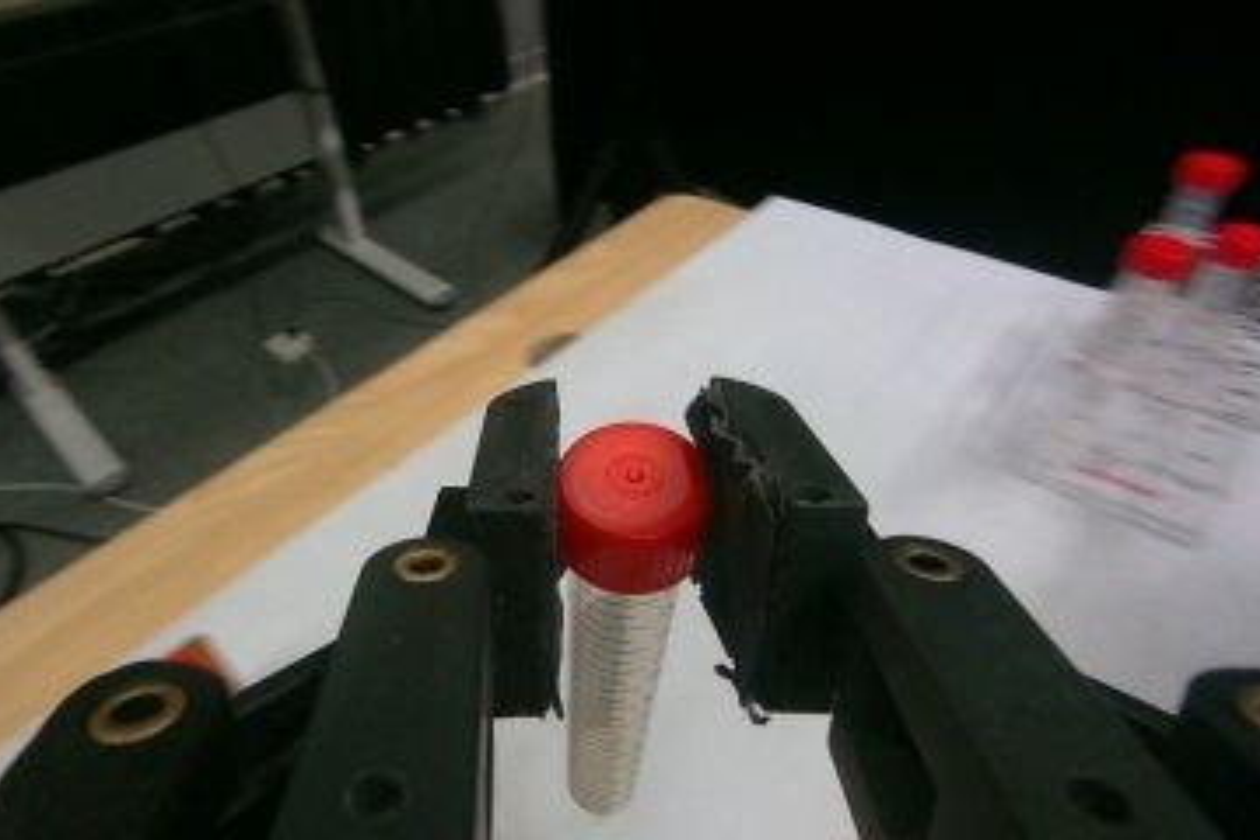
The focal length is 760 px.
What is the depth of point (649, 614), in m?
0.096
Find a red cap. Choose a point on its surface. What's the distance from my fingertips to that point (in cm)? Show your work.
Where the fingertips would meet: pixel (624, 472), depth ~ 11.4 cm
Red cap: pixel (635, 498), depth ~ 9.0 cm
Forward = object depth - fingertip depth = 9.0 - 11.4 = -2.4 cm
Right of the fingertips ~ -0.1 cm
Down from the fingertips ~ 0.2 cm
Distance = sqrt(forward**2 + right**2 + down**2) = sqrt((-2.4)**2 + (-0.1)**2 + 0.2**2) = 2.4 cm
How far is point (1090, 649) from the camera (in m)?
0.311
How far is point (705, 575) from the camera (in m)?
0.094
